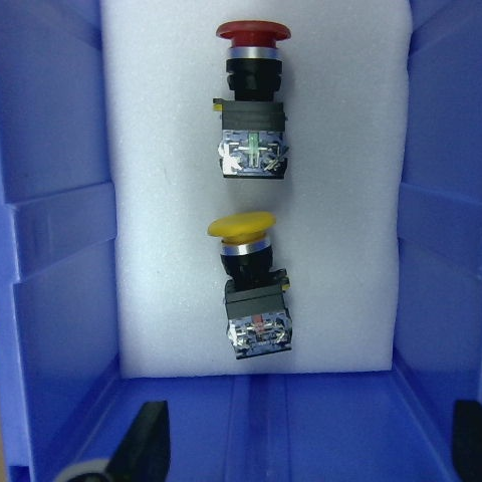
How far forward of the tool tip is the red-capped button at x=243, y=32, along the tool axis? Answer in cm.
8.8 cm
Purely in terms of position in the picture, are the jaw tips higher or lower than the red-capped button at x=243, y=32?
Lower
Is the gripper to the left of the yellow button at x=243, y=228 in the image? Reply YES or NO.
NO
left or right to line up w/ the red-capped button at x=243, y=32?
Left
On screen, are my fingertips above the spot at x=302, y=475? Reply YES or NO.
YES
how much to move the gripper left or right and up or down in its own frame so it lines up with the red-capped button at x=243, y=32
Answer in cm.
3.1 cm left, 15.3 cm up
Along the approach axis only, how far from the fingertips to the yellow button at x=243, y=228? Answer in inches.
3.7 in
